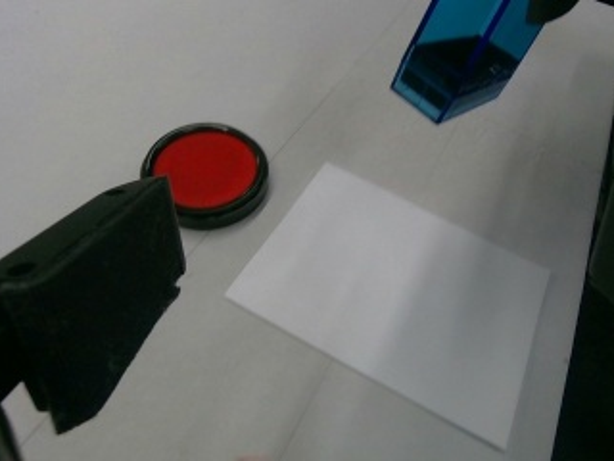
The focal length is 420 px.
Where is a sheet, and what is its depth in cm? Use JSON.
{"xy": [398, 296], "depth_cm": 22.0}
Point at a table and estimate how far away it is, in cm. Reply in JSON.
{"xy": [68, 87], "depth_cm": 26.9}
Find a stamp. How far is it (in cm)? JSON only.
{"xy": [467, 52], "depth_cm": 12.1}
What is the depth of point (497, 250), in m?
0.25
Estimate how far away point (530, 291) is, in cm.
23.3
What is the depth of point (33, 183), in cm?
22.7
